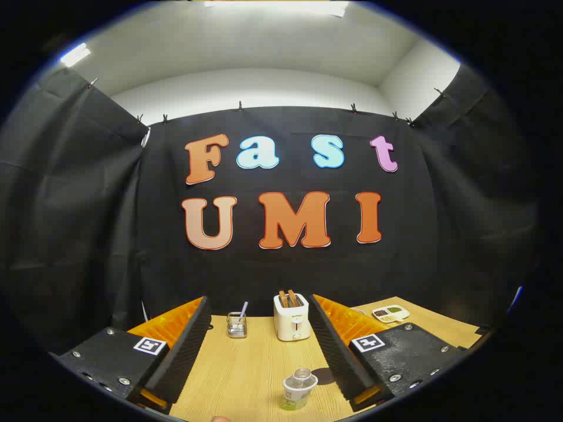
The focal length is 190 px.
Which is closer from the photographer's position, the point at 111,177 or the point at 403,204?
the point at 111,177

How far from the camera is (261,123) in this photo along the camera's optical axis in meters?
1.029

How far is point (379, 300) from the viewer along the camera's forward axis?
84.3cm

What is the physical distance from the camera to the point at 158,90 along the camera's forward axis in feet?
3.796

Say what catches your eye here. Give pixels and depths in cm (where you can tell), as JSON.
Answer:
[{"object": "white tray", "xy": [390, 313], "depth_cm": 62.9}, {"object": "small wire basket", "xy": [237, 324]}, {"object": "clear bottle", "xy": [299, 389]}, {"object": "white toaster", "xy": [292, 319], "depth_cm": 53.3}, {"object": "dark round coaster", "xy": [325, 375]}, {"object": "light wooden table", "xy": [242, 374]}]

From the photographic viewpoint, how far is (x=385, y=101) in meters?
1.337

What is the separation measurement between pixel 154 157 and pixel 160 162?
0.221 ft

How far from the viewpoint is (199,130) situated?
0.991m

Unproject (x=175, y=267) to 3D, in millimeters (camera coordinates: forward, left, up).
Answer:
(804, 515, -319)

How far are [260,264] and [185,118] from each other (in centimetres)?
113.0

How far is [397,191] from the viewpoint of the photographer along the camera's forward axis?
3.284 ft

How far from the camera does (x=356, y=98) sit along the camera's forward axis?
1282 mm

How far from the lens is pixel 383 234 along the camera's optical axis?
0.936 m

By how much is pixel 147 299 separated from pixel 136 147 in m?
1.089

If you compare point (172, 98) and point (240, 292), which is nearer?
point (240, 292)

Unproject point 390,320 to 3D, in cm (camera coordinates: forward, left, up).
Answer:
(56.7, -47.2, -50.2)

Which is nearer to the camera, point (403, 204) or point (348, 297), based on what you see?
point (348, 297)

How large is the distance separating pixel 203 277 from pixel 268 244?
36.2 centimetres
